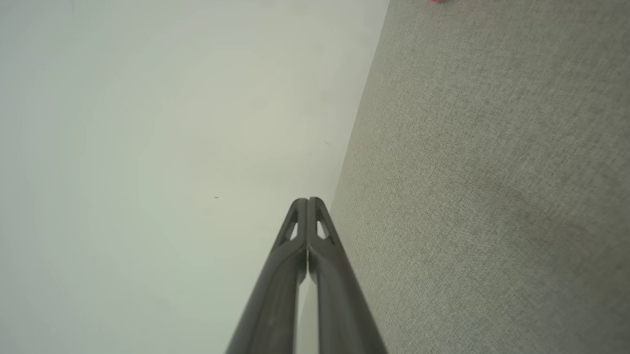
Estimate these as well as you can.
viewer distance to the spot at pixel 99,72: 515 millimeters.
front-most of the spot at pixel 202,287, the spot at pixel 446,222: The spot at pixel 446,222.
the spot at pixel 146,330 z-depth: 691 millimeters.
